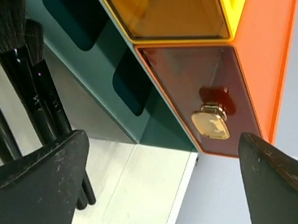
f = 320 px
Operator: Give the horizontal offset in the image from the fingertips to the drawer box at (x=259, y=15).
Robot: Roughly 7.0 centimeters right.
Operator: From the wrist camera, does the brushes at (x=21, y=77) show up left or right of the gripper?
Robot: Left, as far as I can tell.
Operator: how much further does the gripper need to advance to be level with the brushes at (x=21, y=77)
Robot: 6.6 centimeters more.
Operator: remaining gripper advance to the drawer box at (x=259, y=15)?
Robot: Around 12.3 centimeters to go.
